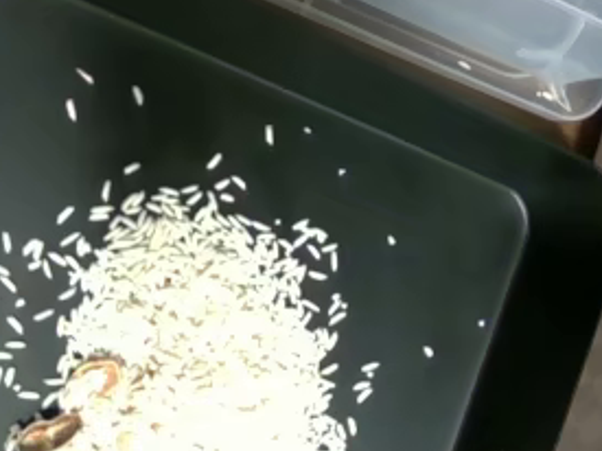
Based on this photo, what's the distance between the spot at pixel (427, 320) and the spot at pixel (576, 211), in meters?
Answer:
approx 0.066 m
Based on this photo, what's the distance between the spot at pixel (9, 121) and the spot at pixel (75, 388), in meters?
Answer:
approx 0.086 m
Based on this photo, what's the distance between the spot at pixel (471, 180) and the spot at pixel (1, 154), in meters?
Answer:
approx 0.163 m
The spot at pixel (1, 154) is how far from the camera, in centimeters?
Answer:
21.6 cm from the camera.
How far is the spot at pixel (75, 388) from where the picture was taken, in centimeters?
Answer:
Maybe 22.3 cm.
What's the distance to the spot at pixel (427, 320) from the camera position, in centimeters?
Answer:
It's about 26.3 cm away.
